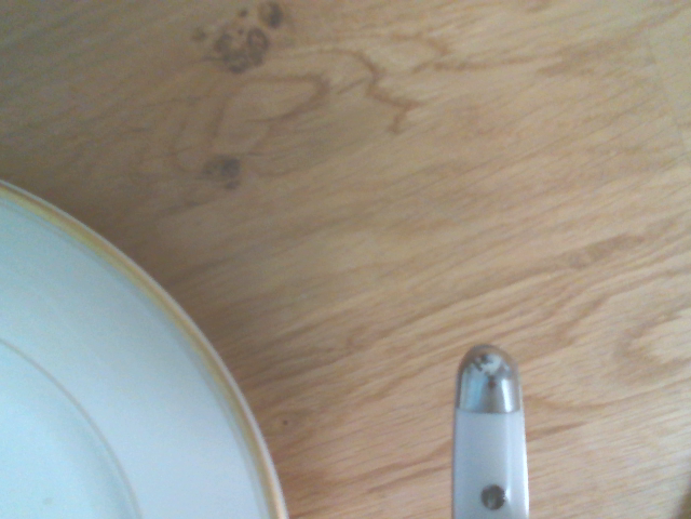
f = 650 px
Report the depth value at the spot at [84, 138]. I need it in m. 0.200
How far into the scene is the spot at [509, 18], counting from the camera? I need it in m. 0.195
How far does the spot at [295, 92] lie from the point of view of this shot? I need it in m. 0.197
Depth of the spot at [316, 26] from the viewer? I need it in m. 0.197
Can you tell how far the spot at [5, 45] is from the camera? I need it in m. 0.201
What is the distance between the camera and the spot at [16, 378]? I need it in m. 0.193
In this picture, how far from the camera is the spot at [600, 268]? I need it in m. 0.194
